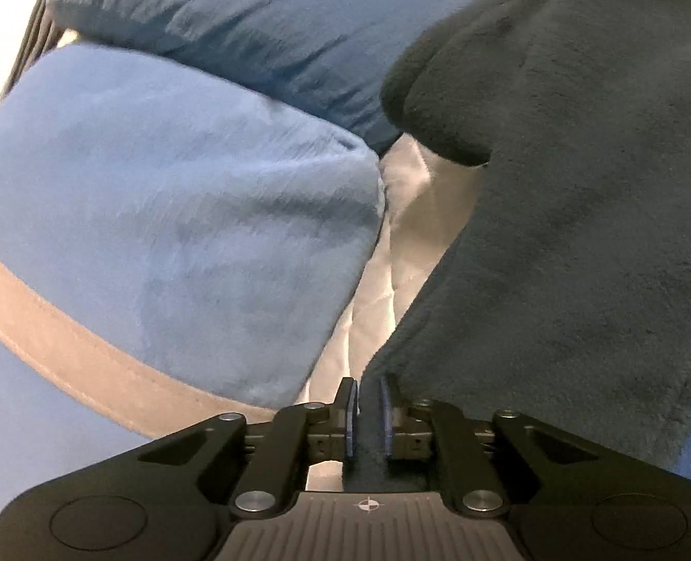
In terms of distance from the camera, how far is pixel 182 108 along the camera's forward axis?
214mm

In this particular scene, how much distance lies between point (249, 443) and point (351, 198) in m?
0.171

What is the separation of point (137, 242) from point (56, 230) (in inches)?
2.49

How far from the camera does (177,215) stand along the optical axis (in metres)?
0.206

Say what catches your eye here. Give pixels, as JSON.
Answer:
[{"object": "dark fleece garment", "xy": [603, 213]}]

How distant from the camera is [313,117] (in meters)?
0.244

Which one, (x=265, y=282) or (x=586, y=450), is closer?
(x=586, y=450)

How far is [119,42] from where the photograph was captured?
22.2cm

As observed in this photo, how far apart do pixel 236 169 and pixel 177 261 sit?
0.209 ft

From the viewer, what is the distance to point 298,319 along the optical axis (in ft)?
0.768

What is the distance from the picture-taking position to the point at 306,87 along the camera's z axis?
23.5 cm

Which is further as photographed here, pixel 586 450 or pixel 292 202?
pixel 292 202

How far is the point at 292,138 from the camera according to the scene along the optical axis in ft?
0.746

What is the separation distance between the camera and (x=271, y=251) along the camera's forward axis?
22.0 cm

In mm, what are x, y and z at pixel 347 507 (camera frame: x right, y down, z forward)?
(0, 39, 58)

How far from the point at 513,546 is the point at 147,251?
0.220 m

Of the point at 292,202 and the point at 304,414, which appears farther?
the point at 292,202

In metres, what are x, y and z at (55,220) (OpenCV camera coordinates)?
(-0.185, -0.041, 0.191)
